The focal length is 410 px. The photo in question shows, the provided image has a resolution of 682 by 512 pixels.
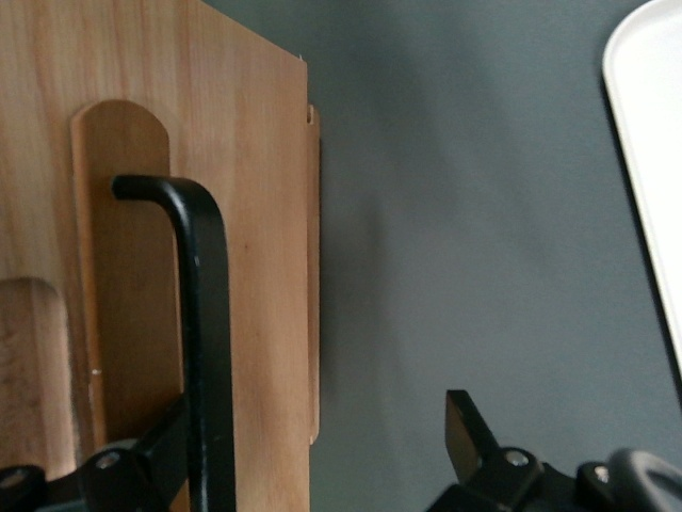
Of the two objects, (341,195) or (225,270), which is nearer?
(225,270)

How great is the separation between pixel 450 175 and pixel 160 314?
0.904ft

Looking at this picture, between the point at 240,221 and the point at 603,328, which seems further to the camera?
the point at 603,328

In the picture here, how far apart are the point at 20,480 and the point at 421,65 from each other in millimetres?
360

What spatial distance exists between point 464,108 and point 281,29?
20.3 cm

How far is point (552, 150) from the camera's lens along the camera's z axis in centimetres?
31.2

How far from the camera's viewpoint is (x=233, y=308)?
176 mm

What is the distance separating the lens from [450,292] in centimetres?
36.1

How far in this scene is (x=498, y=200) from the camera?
33.4 cm

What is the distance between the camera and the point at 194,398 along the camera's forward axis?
11.0 centimetres

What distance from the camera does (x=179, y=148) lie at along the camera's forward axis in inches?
5.83

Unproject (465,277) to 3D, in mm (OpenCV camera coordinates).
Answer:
(103, 18, 353)

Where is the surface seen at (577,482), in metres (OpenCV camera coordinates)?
(0.052, 0.051, 0.091)

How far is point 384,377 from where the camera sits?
400 millimetres

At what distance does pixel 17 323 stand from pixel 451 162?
1.024 feet

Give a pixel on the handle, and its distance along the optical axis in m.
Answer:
(203,320), 0.109 m

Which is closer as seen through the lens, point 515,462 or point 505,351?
point 515,462

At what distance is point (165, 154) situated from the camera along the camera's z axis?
0.136 meters
